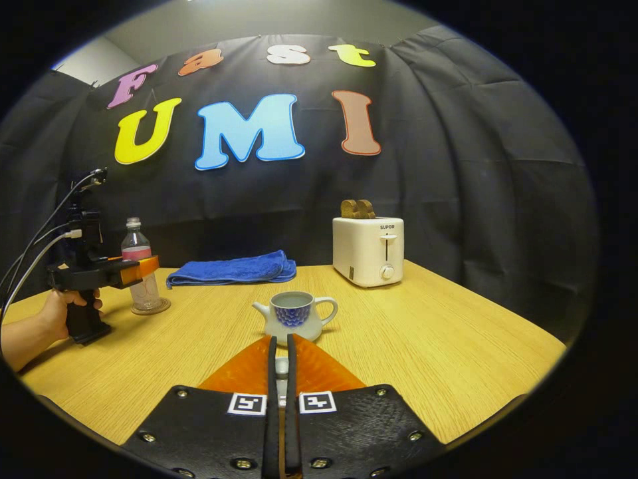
Who's closer to the camera, the toaster at (368, 249) or the teapot at (294, 315)? The teapot
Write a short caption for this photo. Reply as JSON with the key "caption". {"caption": "A gripper facing a wooden table set with several household items, in front of a black cloth backdrop with colourful letters"}
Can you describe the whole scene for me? A gripper with orange fingers points towards a light wooden table holding a small teapot, a folded blue towel, a clear bottle and a white toaster with bread in it. On the left, a hand holds another black and orange device near the bottle. Behind the table hangs a black cloth with large colourful letters spelling "Fast UMI".
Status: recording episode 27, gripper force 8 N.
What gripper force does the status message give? The gripper force is 8 N.
Is the spot at pixel (146, 380) more in the foreground than the spot at pixel (357, 202)? Yes
What's the distance from my viewpoint to the spot at pixel (268, 94)? ~571 mm
Check whether the distance from the camera to the blue towel at (231, 269) exceeds 300 mm. Yes
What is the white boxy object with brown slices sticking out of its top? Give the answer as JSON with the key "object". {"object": "toaster"}
